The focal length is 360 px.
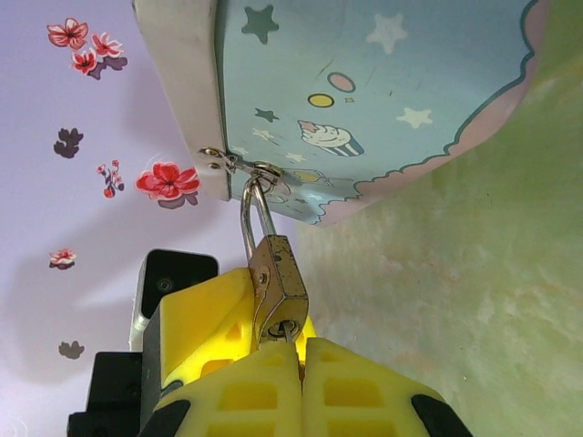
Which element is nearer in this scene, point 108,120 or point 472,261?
point 472,261

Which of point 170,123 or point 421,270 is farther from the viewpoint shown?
point 170,123

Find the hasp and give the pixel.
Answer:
(227, 162)

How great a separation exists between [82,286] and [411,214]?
0.632m

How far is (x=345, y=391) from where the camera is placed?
0.072 metres

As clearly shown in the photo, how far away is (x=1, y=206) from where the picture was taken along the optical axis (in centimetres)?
61.9

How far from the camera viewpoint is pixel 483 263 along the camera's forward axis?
147mm

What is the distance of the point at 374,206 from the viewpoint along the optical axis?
0.260 meters

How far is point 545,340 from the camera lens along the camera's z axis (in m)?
0.119

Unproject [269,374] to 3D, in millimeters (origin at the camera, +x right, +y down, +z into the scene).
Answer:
(-5, 32, 72)

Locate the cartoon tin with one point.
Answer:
(364, 90)

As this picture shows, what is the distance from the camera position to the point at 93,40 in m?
0.650

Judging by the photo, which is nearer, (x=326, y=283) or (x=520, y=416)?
(x=520, y=416)

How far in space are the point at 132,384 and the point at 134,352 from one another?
15 millimetres

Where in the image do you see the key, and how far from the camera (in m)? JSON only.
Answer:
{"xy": [291, 334], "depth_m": 0.104}

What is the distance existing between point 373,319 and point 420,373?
70 mm

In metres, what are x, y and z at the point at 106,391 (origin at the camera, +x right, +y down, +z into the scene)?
(-0.076, 0.070, 0.142)

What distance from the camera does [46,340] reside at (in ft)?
2.035

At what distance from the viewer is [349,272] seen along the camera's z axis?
330 mm

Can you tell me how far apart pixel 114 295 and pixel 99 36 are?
47.9 cm

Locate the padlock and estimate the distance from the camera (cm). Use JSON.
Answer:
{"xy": [278, 284], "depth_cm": 9.7}
